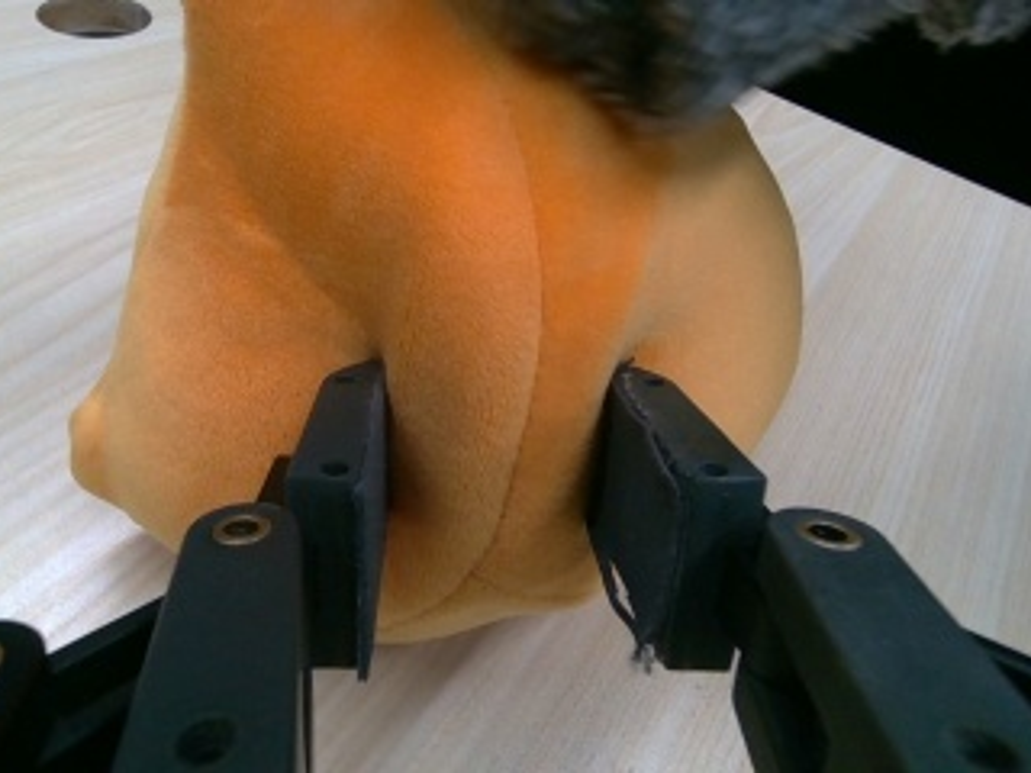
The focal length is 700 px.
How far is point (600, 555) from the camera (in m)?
0.098
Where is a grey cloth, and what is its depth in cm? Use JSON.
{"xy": [655, 69], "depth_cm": 8.2}
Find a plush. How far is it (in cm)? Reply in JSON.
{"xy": [452, 201], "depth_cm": 9.8}
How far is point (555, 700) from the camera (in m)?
0.149
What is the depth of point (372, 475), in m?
0.081
